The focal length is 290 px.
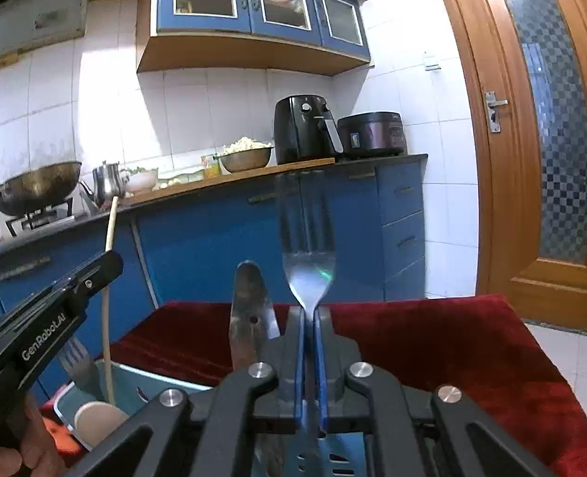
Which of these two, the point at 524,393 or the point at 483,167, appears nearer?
the point at 524,393

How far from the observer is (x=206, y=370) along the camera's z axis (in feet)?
0.983

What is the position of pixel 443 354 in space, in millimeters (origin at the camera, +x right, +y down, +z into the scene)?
(157, 122, 255)

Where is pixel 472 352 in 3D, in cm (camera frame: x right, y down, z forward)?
(18.7, 11.9, 24.2)

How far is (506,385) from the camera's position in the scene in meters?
0.180

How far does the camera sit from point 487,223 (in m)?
1.088

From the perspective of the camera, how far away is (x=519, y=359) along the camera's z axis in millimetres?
202

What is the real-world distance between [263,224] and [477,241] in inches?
40.24

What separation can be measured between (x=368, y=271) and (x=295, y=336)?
1032 mm

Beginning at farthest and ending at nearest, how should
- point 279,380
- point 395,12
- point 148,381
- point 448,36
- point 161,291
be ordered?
point 395,12 > point 448,36 > point 161,291 > point 148,381 > point 279,380

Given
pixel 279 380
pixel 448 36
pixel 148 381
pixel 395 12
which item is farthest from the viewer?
pixel 395 12

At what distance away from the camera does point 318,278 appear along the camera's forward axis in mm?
127

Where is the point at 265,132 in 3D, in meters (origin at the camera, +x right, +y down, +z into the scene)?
(-0.138, -0.503, 1.308)

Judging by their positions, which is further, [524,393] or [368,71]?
[368,71]

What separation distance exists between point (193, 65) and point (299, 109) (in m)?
0.511

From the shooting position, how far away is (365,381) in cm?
7.2

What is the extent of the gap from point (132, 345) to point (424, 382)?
1.277 ft

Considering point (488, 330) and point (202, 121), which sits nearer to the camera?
point (488, 330)

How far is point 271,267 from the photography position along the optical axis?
2.630ft

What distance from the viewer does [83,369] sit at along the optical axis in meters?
0.145

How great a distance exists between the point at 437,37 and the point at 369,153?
2.271 feet

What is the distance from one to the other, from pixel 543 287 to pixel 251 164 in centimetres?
132.3

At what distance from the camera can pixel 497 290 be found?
3.640 ft
